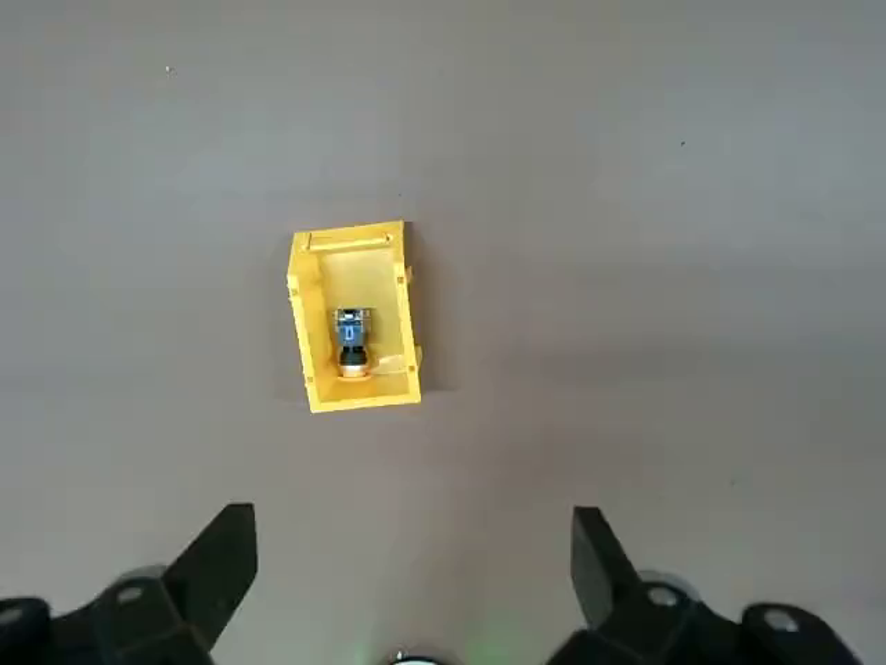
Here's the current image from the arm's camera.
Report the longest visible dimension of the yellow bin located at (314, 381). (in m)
0.186 meters.
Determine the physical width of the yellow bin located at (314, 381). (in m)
0.112 meters.
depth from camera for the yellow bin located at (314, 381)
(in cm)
52.7 centimeters.
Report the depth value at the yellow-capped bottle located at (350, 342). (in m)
0.561 meters.
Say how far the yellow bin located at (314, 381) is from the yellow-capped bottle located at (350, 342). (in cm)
5.9 centimeters.
